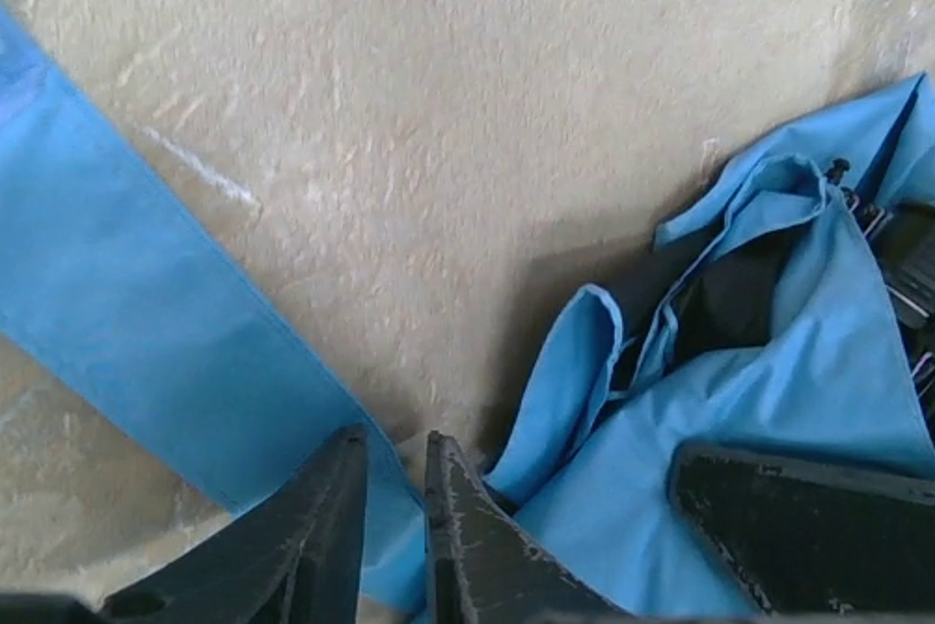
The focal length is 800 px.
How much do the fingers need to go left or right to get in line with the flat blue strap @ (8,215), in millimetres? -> From here, 48 millimetres left.
